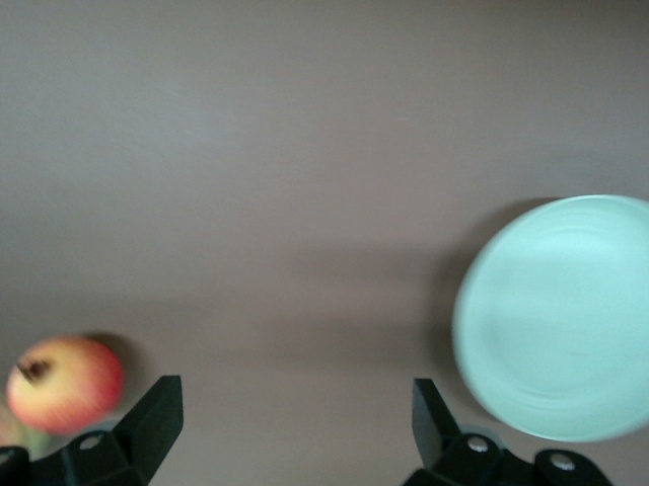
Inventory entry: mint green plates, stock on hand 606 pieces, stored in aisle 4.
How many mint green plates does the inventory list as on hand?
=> The inventory lists 606 pieces on hand.
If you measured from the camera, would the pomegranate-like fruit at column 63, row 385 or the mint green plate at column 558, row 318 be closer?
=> The pomegranate-like fruit
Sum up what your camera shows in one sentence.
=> My open black gripper is over a plain grey surface that holds a pomegranate-like fruit and a round light green plate.
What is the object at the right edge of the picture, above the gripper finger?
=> A mint green plate
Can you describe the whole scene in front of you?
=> A plain greyish surface fills most of the view, with a round mint green plate at the right edge and a red and yellow pomegranate-like fruit at the lower left. My two black gripper fingers reach in from the bottom, and something pale and greenish is partly visible beside the fruit.
